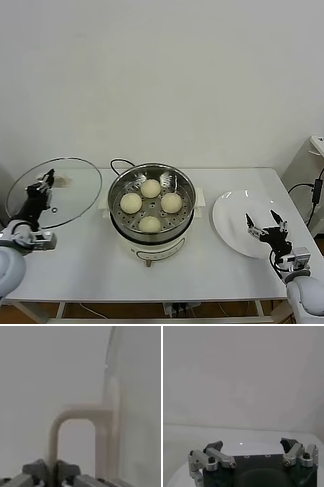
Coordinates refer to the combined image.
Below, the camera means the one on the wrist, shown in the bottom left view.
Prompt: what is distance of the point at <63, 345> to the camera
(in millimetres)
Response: Looks like 546 mm.

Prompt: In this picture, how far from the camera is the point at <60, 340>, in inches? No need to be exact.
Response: It's roughly 21 in from the lens.

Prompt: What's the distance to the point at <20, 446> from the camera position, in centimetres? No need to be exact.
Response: The point at <20, 446> sits about 55 cm away.

